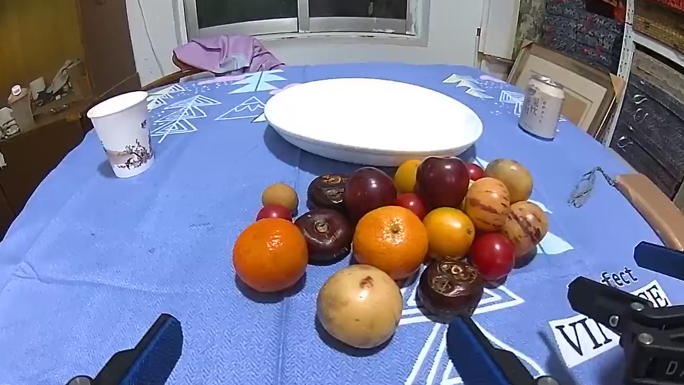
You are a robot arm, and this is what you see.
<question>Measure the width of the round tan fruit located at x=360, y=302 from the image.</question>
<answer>About 4 centimeters.</answer>
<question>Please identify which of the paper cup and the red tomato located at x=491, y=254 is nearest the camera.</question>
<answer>The red tomato.</answer>
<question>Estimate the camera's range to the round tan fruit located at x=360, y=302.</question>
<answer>About 15 centimeters.</answer>
